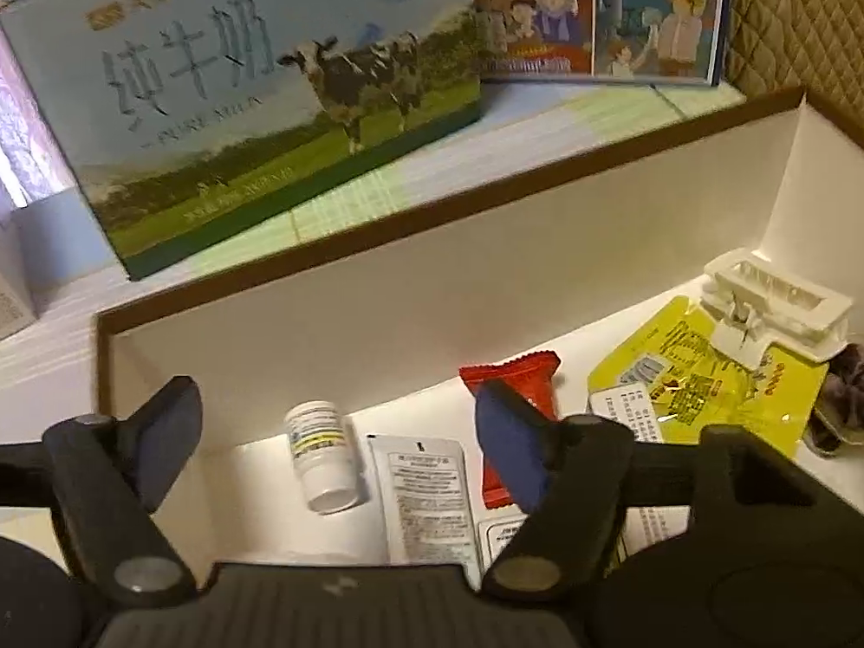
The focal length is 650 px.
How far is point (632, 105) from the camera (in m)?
0.45
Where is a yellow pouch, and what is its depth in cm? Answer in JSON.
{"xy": [704, 374], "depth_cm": 27.0}
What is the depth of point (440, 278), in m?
0.26
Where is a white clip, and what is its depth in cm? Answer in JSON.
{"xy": [772, 301], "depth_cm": 25.4}
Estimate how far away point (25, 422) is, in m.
0.34
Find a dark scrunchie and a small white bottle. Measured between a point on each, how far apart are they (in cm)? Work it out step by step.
Dark scrunchie: pixel (859, 400), depth ≈ 21.4 cm
Small white bottle: pixel (321, 447), depth ≈ 27.6 cm
Gap across the image ≈ 24.1 cm
Depth gap = 27.6 - 21.4 = 6.2 cm
Distance = √(gap across the image² + depth gap²) = √(24.1² + 6.2²) = 24.9 cm
